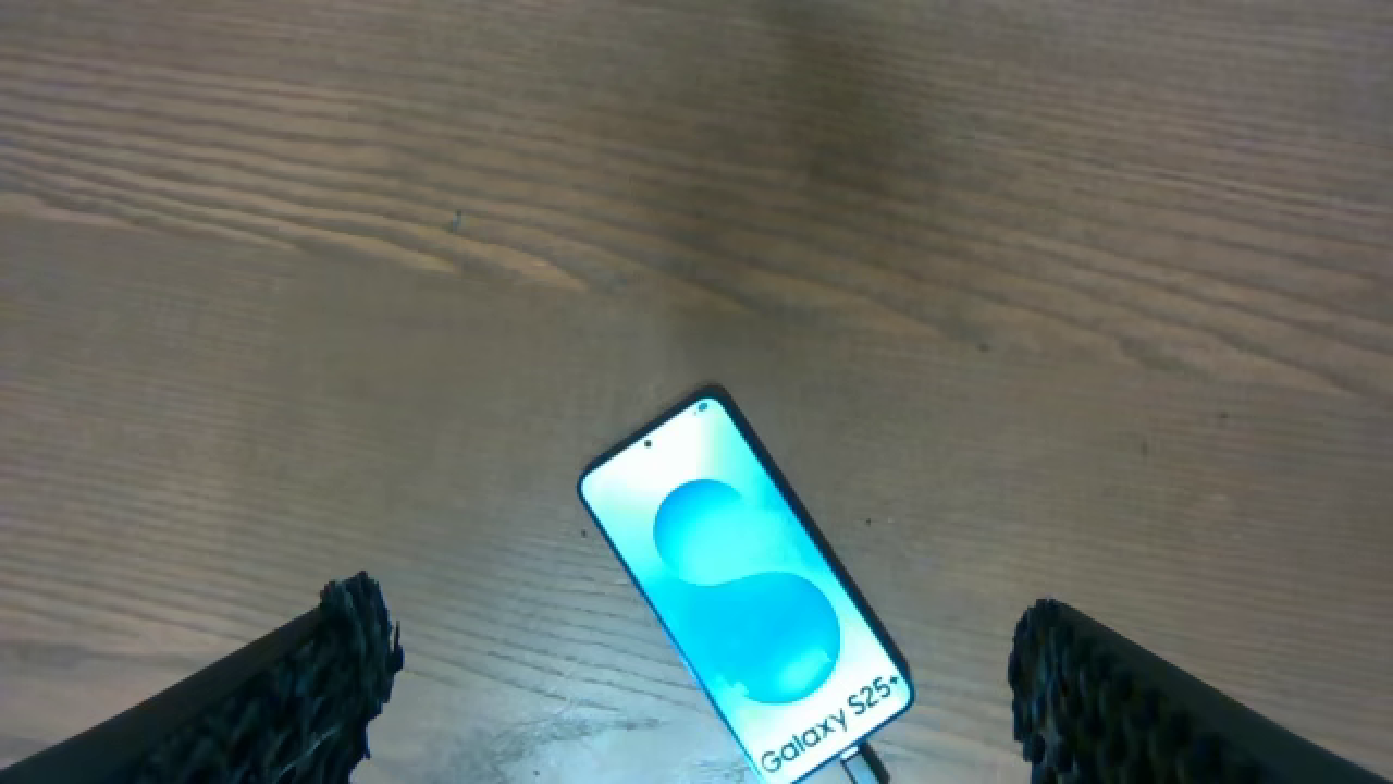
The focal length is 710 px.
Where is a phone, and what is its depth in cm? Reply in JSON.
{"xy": [775, 632], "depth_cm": 29.6}
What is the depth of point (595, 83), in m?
0.330
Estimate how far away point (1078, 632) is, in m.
0.086
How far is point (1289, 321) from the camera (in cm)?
31.3
